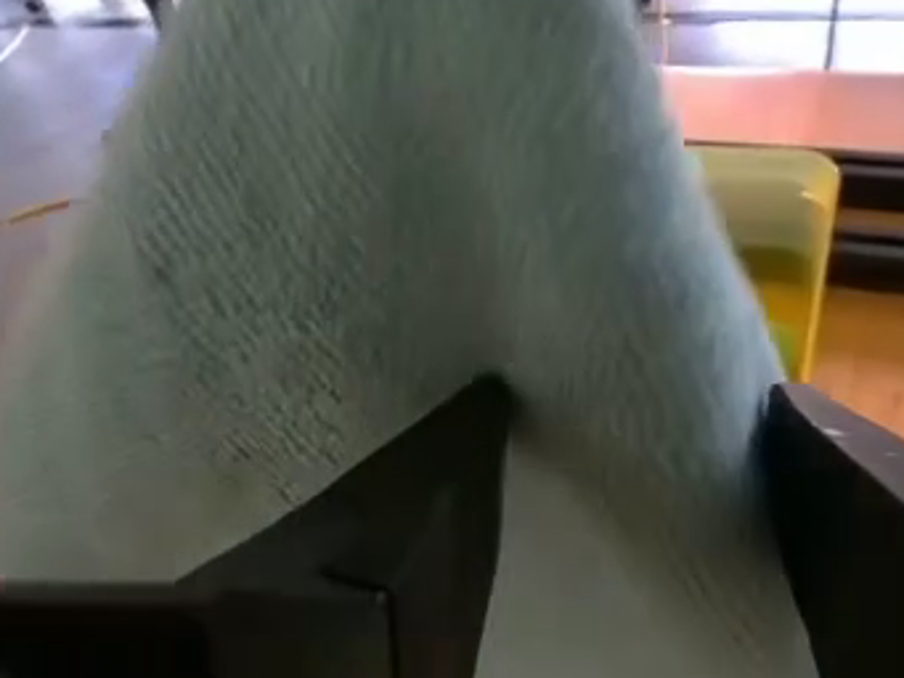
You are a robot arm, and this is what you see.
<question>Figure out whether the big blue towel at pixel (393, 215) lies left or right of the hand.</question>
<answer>left</answer>
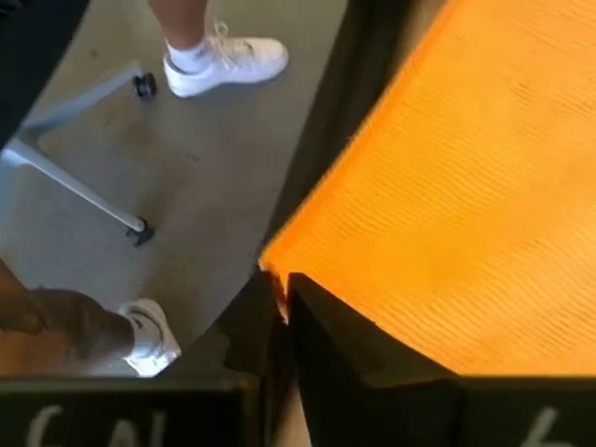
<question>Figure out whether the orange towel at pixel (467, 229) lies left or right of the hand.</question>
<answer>right</answer>
